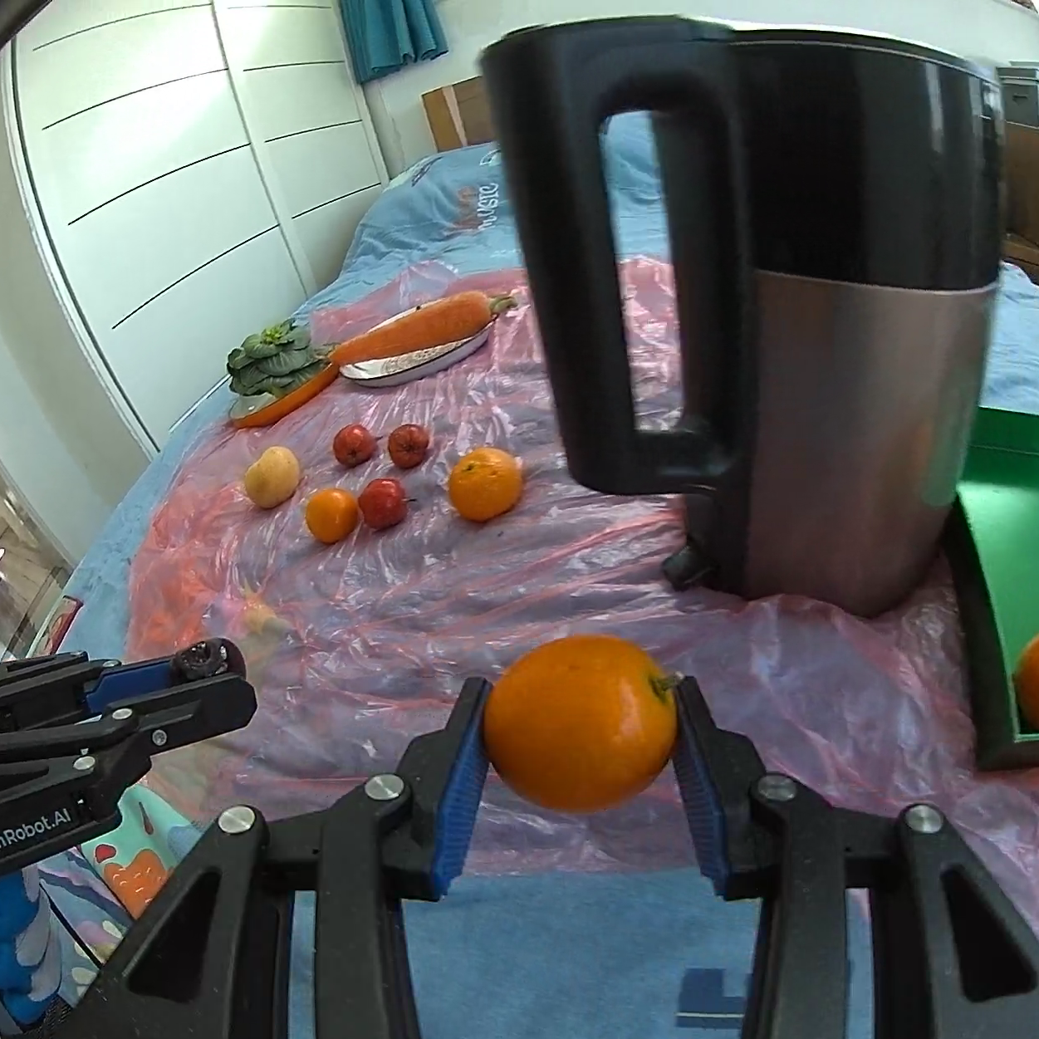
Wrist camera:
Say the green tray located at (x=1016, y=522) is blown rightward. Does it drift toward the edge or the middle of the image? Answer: the edge
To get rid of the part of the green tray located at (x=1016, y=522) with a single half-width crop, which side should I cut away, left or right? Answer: right
